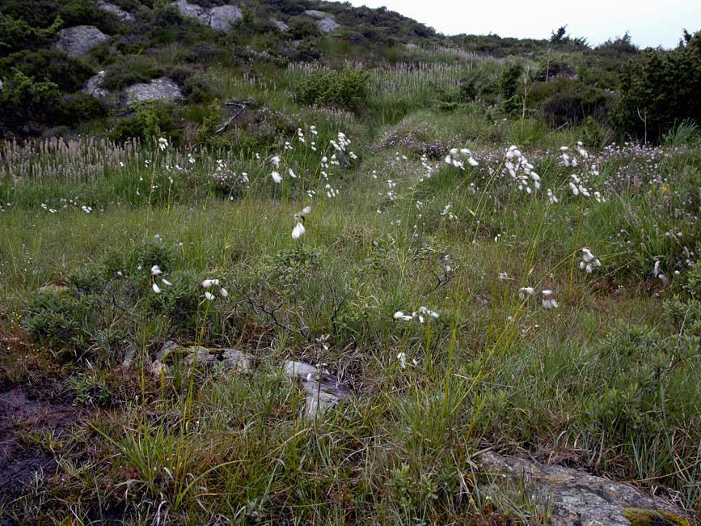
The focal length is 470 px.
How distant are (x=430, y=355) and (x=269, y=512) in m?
1.14

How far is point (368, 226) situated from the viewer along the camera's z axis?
16.5 ft

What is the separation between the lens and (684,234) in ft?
13.7

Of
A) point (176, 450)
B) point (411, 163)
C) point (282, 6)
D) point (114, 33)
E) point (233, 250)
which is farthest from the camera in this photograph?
point (282, 6)

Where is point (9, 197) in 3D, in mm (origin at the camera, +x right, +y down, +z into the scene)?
(-4729, -902, 6369)

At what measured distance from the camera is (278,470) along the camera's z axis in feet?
6.65

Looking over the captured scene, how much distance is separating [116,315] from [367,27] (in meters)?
23.5

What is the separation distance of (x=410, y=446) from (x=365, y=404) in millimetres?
361

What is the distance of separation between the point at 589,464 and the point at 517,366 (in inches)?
22.6

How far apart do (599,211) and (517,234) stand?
95cm

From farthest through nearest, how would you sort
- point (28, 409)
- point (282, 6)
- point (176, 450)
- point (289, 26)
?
point (282, 6), point (289, 26), point (28, 409), point (176, 450)

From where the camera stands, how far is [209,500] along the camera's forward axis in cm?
191

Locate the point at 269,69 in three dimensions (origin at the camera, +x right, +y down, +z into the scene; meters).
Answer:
(-2.62, -6.22, 15.06)

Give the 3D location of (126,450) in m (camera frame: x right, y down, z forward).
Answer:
(-0.97, 0.81, 2.00)

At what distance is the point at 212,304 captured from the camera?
3.14m

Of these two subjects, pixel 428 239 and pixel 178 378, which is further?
pixel 428 239

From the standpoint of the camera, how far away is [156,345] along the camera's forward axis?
2.88 meters

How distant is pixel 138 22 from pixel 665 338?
2011 cm

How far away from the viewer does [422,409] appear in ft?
7.24

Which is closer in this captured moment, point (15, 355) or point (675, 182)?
point (15, 355)

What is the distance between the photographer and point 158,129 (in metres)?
8.11

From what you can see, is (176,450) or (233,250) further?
(233,250)

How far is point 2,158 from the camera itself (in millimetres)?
7985
